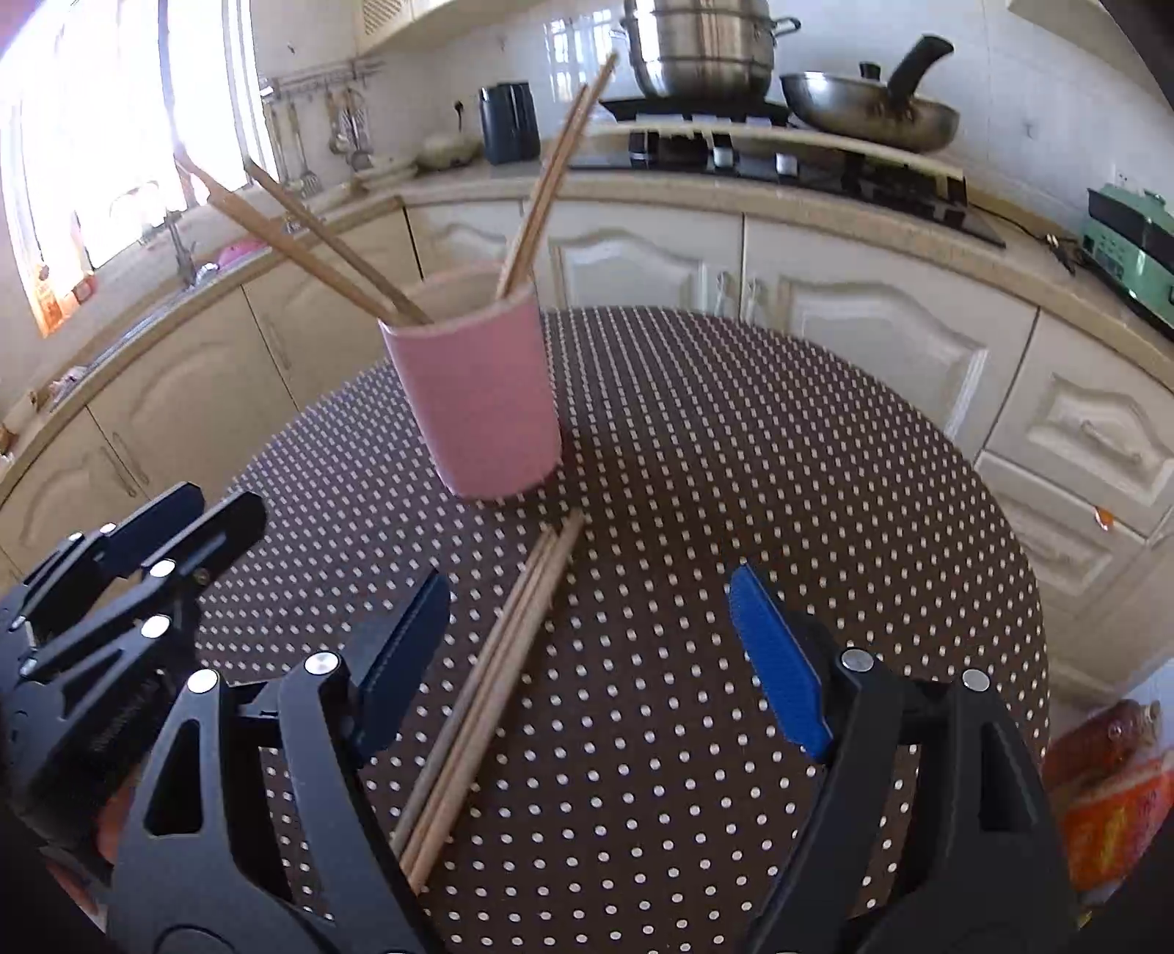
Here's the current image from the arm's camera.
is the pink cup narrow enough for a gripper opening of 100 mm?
Yes.
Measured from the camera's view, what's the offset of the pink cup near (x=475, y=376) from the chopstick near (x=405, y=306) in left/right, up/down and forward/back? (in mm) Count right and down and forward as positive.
46, 43, -18
